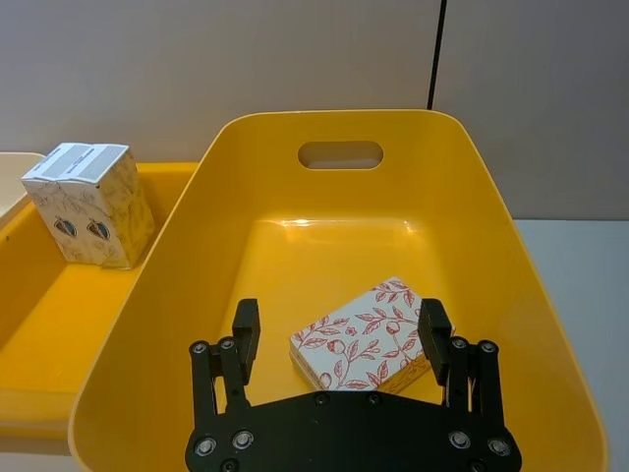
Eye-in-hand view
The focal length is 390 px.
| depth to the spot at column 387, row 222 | 40.0 centimetres. |
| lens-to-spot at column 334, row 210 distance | 40.5 centimetres. |
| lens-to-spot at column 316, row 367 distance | 24.5 centimetres. |
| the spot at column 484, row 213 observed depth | 25.6 centimetres. |
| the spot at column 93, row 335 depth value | 31.6 centimetres. |
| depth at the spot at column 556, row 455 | 16.1 centimetres. |
